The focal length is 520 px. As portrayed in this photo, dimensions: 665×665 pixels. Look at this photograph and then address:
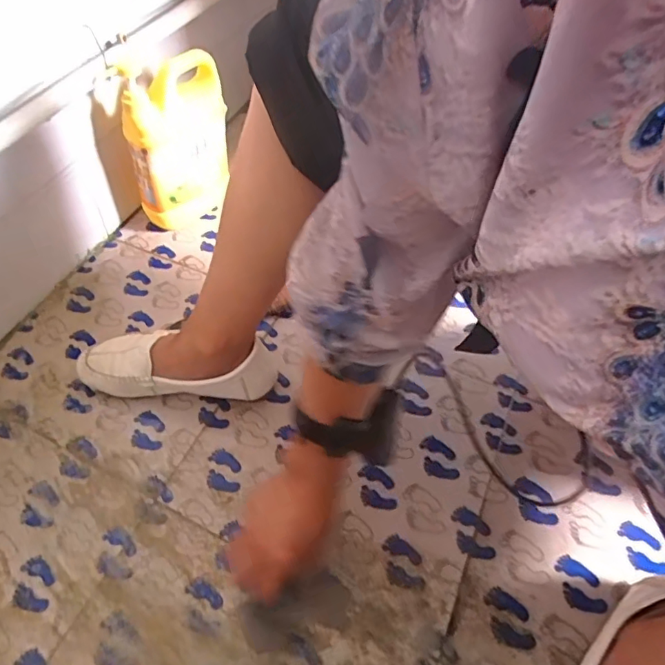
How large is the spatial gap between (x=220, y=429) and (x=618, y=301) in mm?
454

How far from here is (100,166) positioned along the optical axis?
669 millimetres

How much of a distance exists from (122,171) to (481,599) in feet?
2.24

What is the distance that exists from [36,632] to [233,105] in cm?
83.6

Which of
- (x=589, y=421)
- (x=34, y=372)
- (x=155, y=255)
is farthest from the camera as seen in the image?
(x=155, y=255)

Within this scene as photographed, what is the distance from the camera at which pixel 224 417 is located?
1.935ft

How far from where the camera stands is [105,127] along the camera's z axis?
65.6 cm

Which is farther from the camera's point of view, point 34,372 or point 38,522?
point 34,372

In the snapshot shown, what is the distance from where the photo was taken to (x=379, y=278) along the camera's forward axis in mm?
303

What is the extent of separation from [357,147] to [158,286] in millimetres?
495

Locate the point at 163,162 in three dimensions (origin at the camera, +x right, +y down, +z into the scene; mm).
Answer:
(-228, -228, 667)

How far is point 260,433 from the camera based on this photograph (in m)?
0.58

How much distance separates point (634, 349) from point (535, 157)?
0.09m

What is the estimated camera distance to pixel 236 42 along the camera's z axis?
80.5 centimetres

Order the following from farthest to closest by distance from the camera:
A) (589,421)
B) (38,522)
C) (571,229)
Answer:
(38,522) > (589,421) > (571,229)

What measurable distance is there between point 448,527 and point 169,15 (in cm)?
71.2

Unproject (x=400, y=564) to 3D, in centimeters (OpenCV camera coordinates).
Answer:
(6.1, 22.2, 51.5)

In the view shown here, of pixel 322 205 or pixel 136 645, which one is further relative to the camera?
pixel 136 645

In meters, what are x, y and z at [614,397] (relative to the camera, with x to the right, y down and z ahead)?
(0.115, 0.027, 0.235)

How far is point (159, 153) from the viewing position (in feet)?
2.13

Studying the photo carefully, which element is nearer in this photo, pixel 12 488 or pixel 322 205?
pixel 322 205

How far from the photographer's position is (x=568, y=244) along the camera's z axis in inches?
8.01

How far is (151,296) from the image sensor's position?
686mm
